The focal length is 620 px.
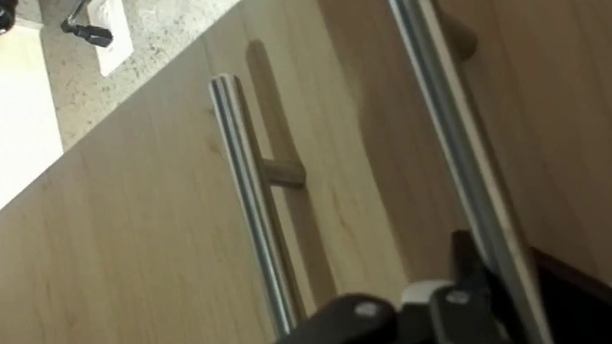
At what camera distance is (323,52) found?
0.247 metres

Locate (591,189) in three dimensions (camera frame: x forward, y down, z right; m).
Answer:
(0.170, 0.005, 0.081)

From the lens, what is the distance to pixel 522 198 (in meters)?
0.183

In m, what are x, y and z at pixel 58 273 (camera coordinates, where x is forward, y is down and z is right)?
(0.372, 0.059, -0.139)

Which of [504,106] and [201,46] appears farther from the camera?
[201,46]

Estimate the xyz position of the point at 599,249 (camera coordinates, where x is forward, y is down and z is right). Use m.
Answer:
(0.167, 0.022, 0.083)

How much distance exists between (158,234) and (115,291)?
4.6cm

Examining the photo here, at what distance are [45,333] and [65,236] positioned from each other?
0.197ft

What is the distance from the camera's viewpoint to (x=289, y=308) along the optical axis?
211 mm

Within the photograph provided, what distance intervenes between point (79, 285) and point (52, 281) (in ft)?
0.098

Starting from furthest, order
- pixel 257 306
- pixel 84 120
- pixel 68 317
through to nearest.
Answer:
pixel 84 120 > pixel 68 317 > pixel 257 306

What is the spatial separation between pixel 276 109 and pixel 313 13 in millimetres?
41

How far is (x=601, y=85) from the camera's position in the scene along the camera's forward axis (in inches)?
6.74

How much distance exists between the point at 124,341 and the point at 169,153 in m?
0.099

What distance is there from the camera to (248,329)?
26.3 centimetres

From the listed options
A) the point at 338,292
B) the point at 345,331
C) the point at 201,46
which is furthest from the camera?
the point at 201,46

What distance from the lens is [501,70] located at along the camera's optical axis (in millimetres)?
192

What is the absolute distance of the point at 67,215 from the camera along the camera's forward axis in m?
0.370

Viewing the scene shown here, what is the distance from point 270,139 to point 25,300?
223 mm

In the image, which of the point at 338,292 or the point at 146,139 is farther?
the point at 146,139

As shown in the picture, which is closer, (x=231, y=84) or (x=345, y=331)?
(x=345, y=331)

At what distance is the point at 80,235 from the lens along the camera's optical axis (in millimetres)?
359

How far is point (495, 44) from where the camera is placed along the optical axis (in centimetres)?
19.4
